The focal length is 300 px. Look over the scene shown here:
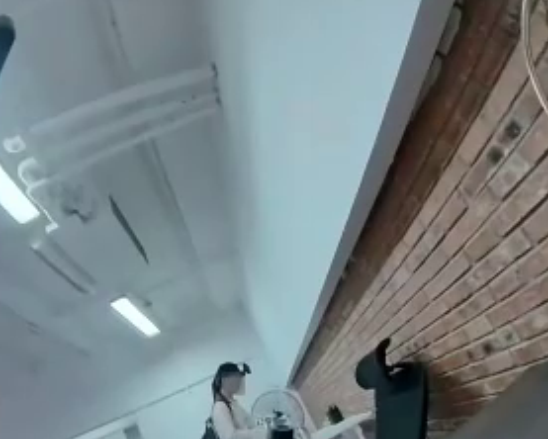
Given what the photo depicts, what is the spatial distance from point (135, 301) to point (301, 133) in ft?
10.231

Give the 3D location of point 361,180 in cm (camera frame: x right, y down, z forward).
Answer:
(25.6, -12.1, 89.7)

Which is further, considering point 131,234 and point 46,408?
point 46,408

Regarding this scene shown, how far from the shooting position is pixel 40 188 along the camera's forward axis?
1732mm

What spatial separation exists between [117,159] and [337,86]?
83.87 inches

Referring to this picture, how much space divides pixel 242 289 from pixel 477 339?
396.0 cm

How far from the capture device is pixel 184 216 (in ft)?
10.169

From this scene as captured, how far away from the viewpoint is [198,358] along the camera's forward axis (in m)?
4.570

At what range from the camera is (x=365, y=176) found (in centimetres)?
88.6

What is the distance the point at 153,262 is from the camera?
3.468 m

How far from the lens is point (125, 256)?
2.650 meters

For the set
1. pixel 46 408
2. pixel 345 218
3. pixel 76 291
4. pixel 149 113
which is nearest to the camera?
pixel 345 218

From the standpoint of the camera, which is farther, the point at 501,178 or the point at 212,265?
the point at 212,265

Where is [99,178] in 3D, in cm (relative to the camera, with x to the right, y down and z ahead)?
(-147.0, -41.1, 245.5)

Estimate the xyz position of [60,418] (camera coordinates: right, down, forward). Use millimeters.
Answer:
(-3778, 3078, 3684)

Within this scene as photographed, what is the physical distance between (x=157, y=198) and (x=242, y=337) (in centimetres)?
300.6

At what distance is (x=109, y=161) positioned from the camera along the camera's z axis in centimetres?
239.2

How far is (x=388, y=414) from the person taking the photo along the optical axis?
98.7 centimetres

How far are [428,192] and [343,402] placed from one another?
6.629ft

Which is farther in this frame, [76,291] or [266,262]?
[76,291]

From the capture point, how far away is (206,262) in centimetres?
381.7

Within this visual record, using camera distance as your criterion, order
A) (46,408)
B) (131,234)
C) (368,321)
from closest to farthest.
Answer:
(368,321) < (131,234) < (46,408)

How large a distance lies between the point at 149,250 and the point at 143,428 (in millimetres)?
3030
